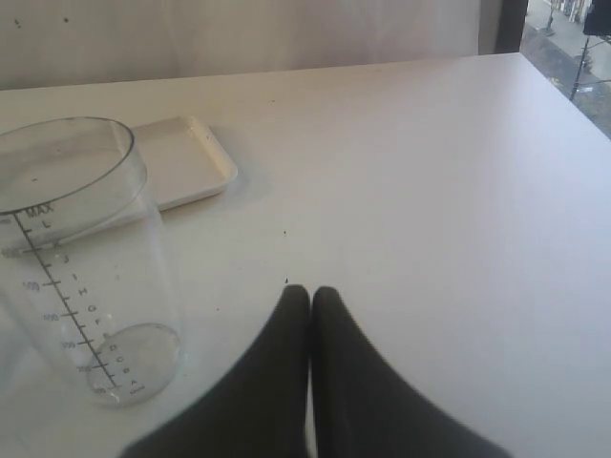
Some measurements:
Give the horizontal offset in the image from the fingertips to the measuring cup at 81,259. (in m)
That's 0.097 meters to the left.
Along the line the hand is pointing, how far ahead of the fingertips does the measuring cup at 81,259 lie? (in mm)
The measuring cup at 81,259: 84 millimeters.
